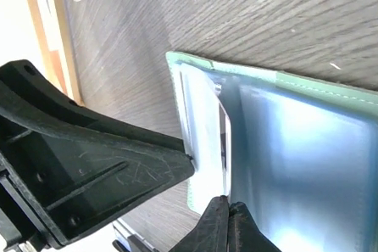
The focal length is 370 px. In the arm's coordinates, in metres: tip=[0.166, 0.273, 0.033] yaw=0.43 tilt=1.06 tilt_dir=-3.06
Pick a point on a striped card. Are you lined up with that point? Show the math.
Striped card: pixel (204, 131)
Going straight down, the gripper lands at: (273, 193)
Error right in the picture ≈ -0.051 m
Error up in the picture ≈ 0.009 m
Picture right, in the arm's axes = (cos(yaw), sin(yaw)) = (cos(0.43), sin(0.43)) = (0.909, 0.417)
Picture up, in the arm's axes = (-sin(yaw), cos(yaw)) = (-0.417, 0.909)
Move = error right · picture right + error up · picture up = -0.051 · (0.909, 0.417) + 0.009 · (-0.417, 0.909) = (-0.050, -0.013) m
Target = tip + move = (0.166, 0.273) + (-0.050, -0.013) = (0.116, 0.260) m
Length of the move = √((-0.050)² + (-0.013)²) = 0.052 m
Lined up (within 0.02 m)? 0.052 ≥ 0.02, so no
